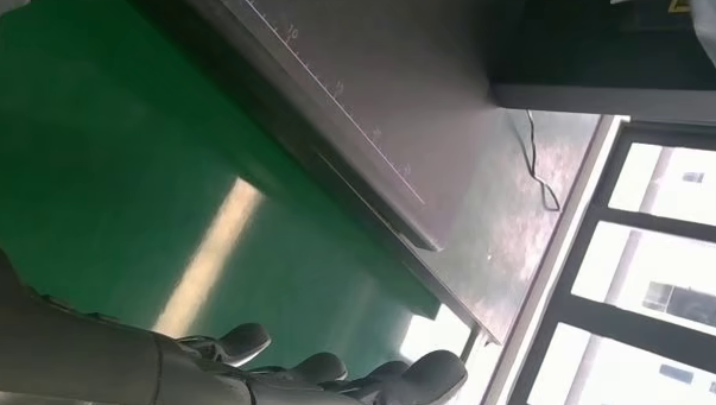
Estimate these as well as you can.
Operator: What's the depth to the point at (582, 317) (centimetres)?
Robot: 324.6 cm
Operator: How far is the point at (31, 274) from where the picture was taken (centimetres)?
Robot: 26.7 cm
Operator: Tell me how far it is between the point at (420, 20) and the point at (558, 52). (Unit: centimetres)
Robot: 14.6 cm
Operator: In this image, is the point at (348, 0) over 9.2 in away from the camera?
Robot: Yes
